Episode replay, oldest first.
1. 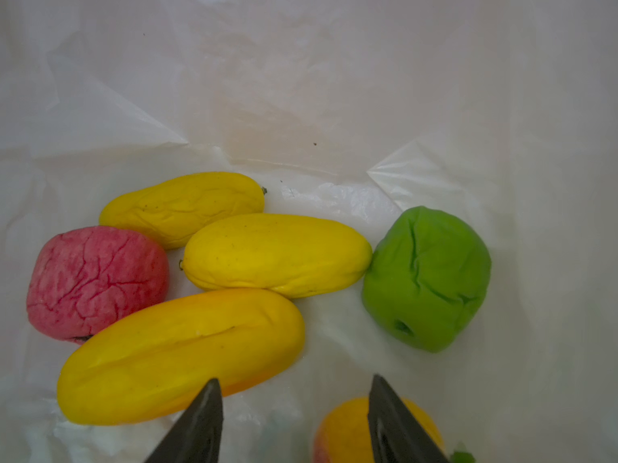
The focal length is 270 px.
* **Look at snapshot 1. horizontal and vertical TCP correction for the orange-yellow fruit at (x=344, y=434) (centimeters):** 2 to the right; 4 down
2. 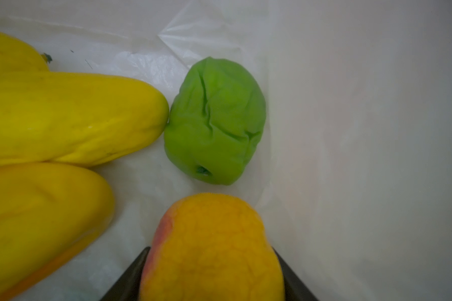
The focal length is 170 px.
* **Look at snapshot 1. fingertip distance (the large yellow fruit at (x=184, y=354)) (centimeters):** 6
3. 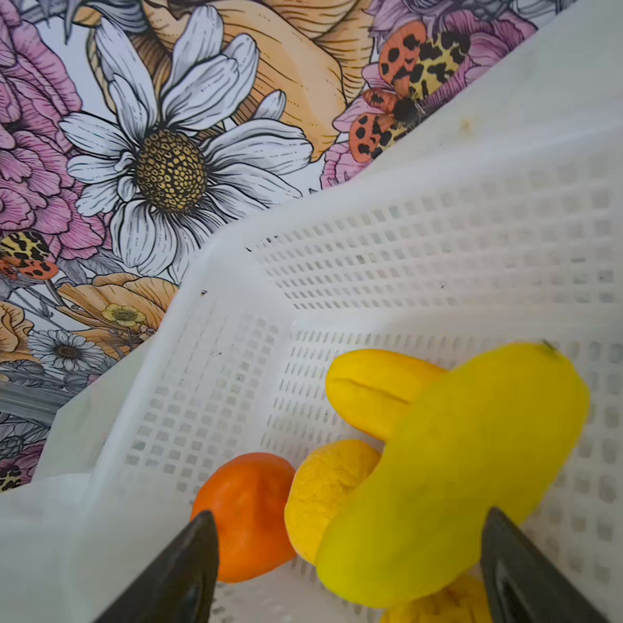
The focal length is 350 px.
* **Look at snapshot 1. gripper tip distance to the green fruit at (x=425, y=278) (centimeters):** 9
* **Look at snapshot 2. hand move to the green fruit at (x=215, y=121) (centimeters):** 1 to the right; 6 up; 3 forward
